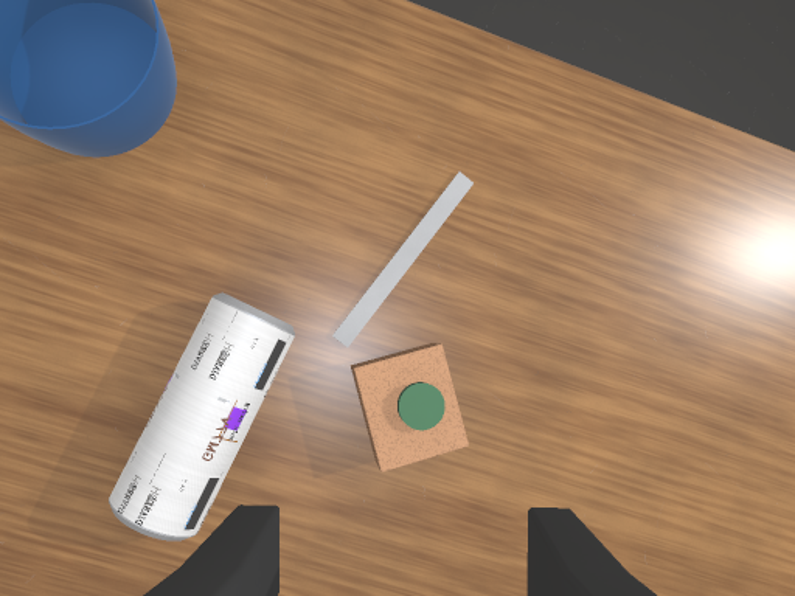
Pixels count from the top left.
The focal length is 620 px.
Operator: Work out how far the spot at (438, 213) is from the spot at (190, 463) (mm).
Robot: 214
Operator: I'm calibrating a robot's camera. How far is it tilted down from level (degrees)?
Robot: 81
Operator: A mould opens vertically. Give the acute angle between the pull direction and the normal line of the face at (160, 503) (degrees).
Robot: 6
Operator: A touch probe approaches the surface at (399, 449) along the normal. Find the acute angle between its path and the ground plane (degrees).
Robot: 90
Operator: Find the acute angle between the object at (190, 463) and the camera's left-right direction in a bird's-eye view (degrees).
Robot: 64
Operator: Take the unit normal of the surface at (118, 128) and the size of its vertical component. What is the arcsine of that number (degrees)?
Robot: 2
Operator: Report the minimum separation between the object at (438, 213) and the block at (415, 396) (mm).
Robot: 12
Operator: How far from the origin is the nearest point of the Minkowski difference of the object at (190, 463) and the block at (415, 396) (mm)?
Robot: 40
